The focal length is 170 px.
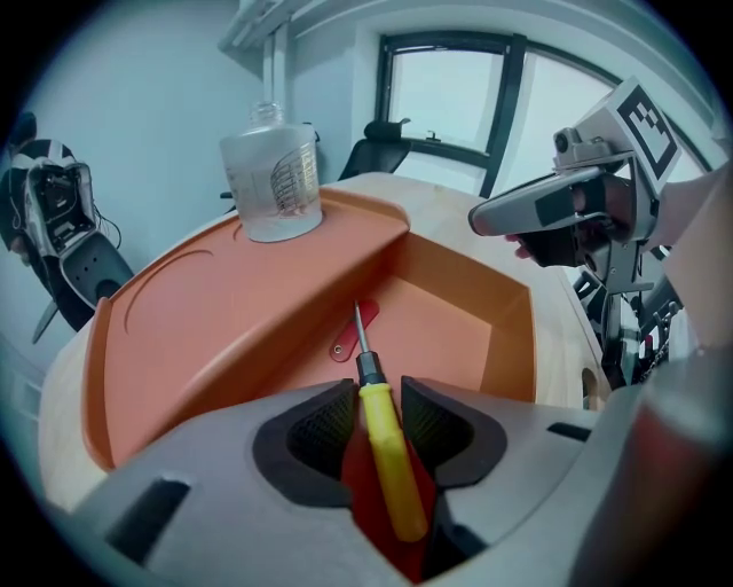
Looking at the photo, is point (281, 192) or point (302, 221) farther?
point (302, 221)

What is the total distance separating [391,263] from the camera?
0.172m

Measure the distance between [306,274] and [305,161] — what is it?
0.072m

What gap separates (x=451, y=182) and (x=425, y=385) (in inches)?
55.38

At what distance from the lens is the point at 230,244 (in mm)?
108

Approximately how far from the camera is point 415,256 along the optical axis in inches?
6.06

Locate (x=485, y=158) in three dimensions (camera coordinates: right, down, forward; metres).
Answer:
(0.716, -0.852, 0.806)

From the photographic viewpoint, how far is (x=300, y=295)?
0.082 metres

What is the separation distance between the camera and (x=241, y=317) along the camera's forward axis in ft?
0.228

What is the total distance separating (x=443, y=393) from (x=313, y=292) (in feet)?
0.266

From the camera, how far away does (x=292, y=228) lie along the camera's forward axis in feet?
0.360

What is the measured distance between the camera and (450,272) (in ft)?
0.471

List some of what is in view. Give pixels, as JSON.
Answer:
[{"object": "yellow handle", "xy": [387, 452]}]

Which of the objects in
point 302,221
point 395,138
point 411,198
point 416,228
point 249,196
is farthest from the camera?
point 395,138

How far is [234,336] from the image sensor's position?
62 millimetres

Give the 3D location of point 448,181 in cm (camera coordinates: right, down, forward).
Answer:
(56.0, -81.6, 106.7)

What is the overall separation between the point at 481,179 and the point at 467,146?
245mm

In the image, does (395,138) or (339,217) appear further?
(395,138)
